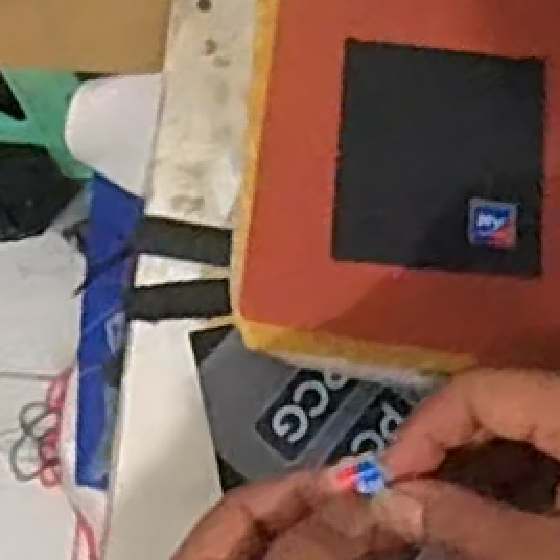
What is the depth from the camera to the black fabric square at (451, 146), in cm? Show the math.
Edge pixels: (435, 48), (435, 272)
Physical span parallel to the image plane ≈ 9.8 cm
Span in the image = 272 − 48 = 224 px
Focal length ≈ 1210 px
Distance = focal length × physical span ÷ span in the image = 1210 × 9.8 ÷ 224 = 52.9 cm
